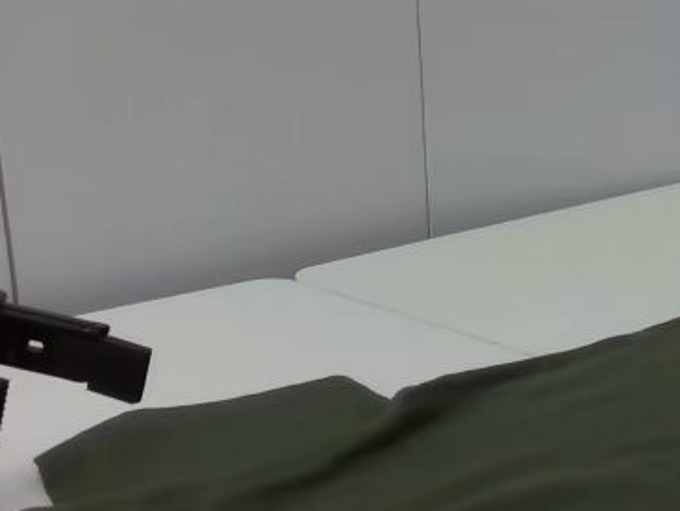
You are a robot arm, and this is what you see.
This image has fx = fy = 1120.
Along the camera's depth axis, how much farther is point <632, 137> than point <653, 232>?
19.9 centimeters
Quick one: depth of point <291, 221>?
103.5 centimeters
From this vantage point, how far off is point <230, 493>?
52.6 centimeters
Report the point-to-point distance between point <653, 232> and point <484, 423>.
50.0 centimeters
